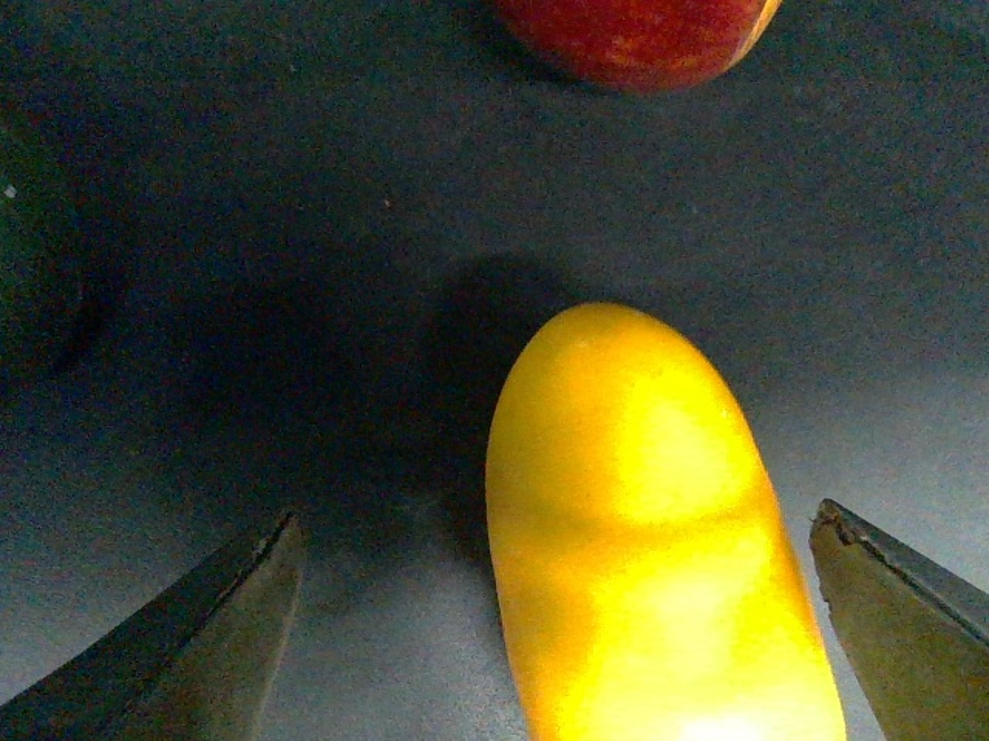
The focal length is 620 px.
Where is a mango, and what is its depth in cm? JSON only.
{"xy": [649, 541], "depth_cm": 9.7}
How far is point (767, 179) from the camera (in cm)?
17.1
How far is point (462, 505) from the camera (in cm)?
15.8
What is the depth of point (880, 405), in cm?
16.7
